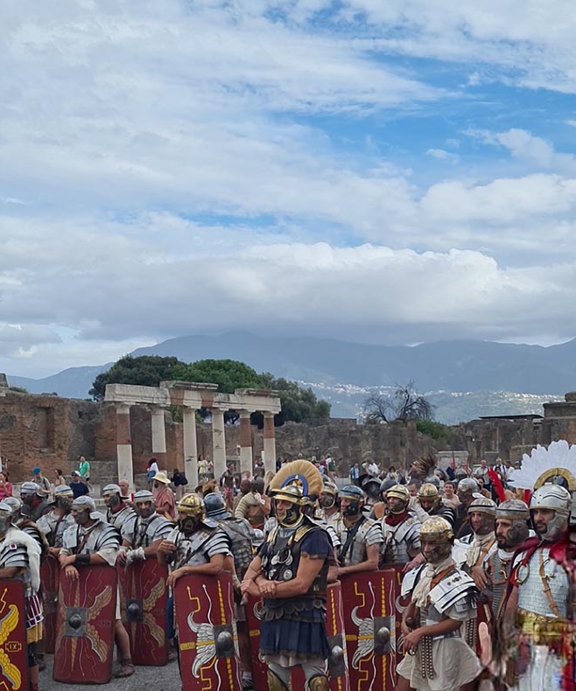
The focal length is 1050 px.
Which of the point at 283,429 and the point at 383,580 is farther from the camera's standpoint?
the point at 283,429

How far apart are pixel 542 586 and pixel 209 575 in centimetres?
278

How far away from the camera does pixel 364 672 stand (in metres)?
8.15

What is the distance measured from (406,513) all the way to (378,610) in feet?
3.95

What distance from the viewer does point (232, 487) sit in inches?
948

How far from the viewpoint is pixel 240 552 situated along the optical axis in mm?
9612

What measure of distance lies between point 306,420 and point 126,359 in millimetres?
15072

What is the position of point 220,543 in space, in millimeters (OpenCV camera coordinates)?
(-528, 1548, 8204)

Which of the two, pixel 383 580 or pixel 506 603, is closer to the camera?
pixel 506 603

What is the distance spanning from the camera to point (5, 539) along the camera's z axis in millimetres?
8650

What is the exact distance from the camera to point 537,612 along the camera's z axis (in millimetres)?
6120

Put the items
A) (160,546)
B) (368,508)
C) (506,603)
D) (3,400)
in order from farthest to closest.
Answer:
(3,400)
(368,508)
(160,546)
(506,603)

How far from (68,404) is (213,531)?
40.2 meters

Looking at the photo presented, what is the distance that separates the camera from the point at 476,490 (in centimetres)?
1228

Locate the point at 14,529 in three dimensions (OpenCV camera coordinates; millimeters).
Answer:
(-2276, 1535, 8797)

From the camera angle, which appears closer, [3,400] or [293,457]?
[3,400]

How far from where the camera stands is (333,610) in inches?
294

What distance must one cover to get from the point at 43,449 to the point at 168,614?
37.3 meters

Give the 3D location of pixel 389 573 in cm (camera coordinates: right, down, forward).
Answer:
(79, 178, 815)

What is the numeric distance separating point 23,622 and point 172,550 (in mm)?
1308

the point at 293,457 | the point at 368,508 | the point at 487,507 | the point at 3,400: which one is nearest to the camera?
the point at 487,507

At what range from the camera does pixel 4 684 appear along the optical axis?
8.46m

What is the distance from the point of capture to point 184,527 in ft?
27.3
